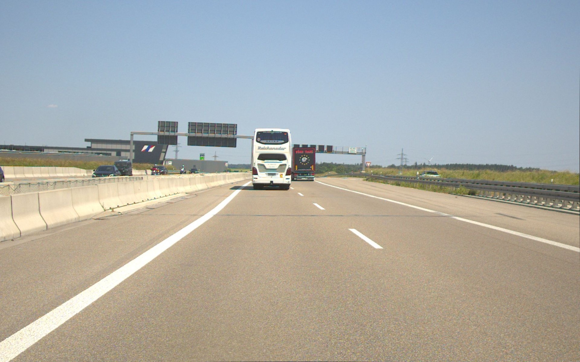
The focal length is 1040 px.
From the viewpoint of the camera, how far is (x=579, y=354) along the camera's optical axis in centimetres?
865

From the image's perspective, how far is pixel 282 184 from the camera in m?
66.2

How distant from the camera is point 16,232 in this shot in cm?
2044

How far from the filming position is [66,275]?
1434 centimetres

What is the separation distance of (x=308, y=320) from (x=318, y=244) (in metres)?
9.83

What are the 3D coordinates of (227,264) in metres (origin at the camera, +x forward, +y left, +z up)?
(16.13, 0.95, -1.35)

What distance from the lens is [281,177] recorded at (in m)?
65.8

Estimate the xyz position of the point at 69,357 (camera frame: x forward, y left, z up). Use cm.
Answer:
(831, 176, -144)

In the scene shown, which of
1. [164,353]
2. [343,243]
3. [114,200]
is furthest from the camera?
[114,200]

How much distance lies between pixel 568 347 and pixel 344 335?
1.98 m

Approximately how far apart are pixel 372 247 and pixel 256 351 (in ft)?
37.0

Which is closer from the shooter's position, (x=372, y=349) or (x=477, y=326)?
(x=372, y=349)

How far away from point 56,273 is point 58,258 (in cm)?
242

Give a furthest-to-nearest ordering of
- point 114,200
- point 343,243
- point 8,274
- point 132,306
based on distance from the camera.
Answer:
point 114,200
point 343,243
point 8,274
point 132,306

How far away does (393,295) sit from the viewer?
1246 centimetres

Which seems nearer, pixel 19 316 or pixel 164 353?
pixel 164 353

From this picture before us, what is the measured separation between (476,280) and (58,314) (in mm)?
6146

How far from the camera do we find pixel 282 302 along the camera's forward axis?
11.7 meters

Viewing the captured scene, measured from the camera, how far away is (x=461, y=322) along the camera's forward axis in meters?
10.3

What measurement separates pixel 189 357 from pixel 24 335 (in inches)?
75.6

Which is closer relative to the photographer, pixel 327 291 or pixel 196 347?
pixel 196 347

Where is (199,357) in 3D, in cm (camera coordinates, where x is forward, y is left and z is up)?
(838, 72, -145)

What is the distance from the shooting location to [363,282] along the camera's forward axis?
13824 millimetres
